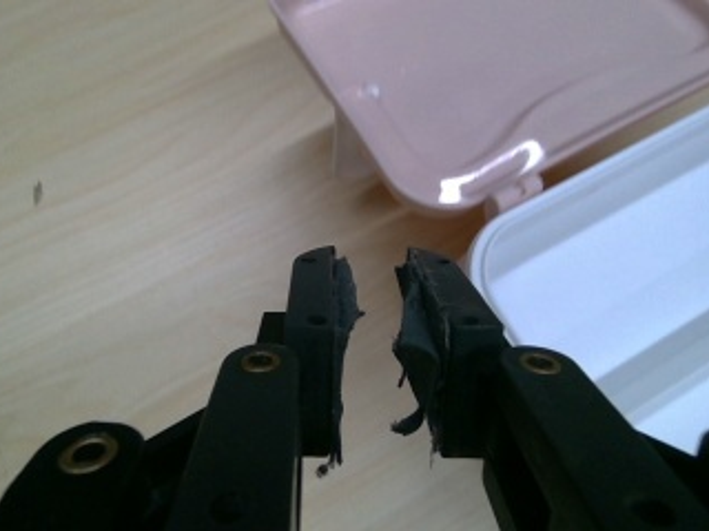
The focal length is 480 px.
ok so the pink lid seen at 526,76 and the white tray seen at 636,266, which one is further away from the camera in this shot
the pink lid
Which is the far one, the point at 599,116 or the point at 391,434?
the point at 391,434
From this vantage point, how far off is the point at 9,293? Round it.
approx. 28 cm
